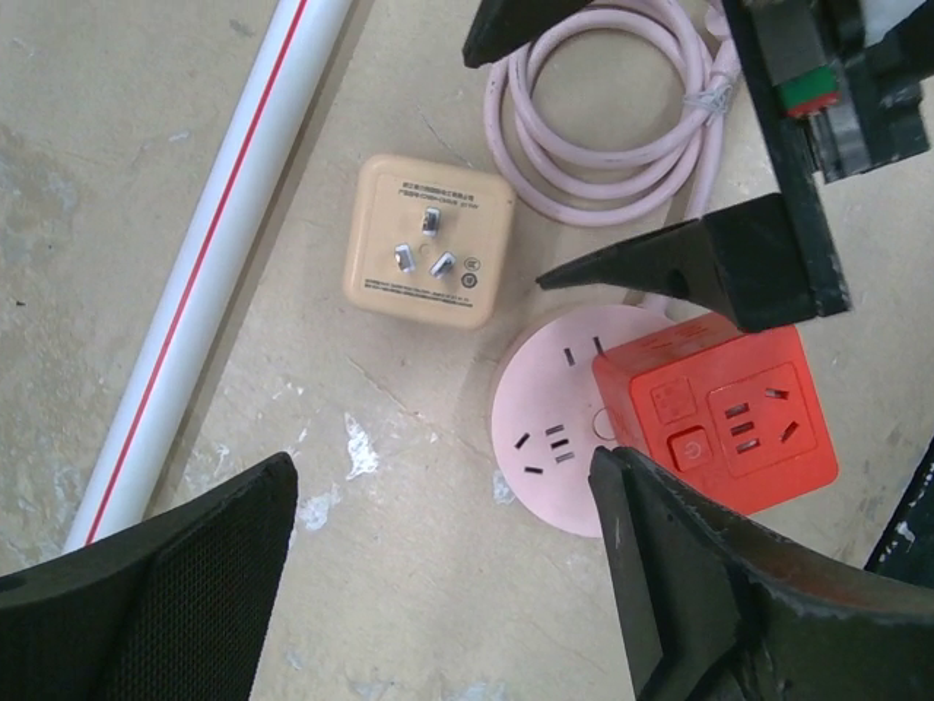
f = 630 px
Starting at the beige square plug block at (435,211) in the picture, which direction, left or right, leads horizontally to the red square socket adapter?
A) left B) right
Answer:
B
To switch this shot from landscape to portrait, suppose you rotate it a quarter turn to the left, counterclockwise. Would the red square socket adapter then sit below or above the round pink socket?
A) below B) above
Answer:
B
